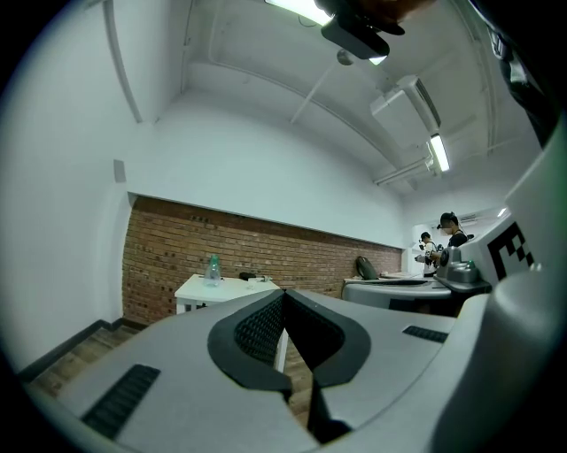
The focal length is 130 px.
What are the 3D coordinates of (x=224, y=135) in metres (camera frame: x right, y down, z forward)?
(-0.687, -1.077, 1.364)

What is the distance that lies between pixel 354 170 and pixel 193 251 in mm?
2886

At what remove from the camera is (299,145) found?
1.815 m

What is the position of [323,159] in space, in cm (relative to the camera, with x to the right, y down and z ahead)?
(66.9, -105.6, 197.4)

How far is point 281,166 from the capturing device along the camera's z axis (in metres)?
1.621

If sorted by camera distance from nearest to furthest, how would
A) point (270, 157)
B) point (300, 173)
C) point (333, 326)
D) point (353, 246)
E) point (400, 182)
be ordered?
1. point (333, 326)
2. point (270, 157)
3. point (300, 173)
4. point (353, 246)
5. point (400, 182)

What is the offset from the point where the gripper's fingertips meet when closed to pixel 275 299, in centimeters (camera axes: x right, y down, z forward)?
(-1.2, 0.1, -1.9)

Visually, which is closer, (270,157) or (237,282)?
(237,282)

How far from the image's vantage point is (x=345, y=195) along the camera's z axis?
80.99 inches

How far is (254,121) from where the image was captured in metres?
1.559

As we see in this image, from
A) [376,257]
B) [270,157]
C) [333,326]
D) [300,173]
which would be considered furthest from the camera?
[376,257]

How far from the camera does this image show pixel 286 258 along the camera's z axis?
161.9cm

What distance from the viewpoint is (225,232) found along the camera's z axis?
1377 mm

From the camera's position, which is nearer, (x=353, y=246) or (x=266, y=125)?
(x=266, y=125)

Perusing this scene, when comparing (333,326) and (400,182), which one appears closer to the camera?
(333,326)

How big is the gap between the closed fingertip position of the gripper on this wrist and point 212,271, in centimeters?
102.7

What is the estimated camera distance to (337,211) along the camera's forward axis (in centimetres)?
191.2

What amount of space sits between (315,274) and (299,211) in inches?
35.66

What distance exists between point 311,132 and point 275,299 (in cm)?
253.9

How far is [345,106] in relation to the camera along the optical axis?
5.137ft

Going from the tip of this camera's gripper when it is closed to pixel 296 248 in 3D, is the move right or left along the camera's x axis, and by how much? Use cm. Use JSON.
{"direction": "right", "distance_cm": 17.5}

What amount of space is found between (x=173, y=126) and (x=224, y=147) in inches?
28.67

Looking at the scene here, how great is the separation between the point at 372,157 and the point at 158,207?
363.2cm

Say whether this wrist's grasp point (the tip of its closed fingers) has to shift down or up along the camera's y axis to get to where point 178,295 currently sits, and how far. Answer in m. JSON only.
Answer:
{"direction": "down", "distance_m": 0.375}

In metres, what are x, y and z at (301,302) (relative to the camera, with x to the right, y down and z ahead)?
(0.013, 0.052, 0.082)

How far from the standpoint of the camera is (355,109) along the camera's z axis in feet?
5.125

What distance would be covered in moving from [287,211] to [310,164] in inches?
34.02
